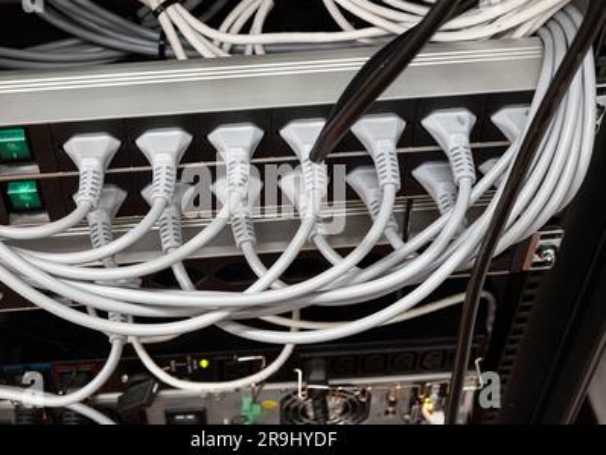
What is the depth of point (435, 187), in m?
0.592
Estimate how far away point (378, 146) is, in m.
0.565
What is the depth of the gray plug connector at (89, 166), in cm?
55.8
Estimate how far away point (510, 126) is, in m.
0.569
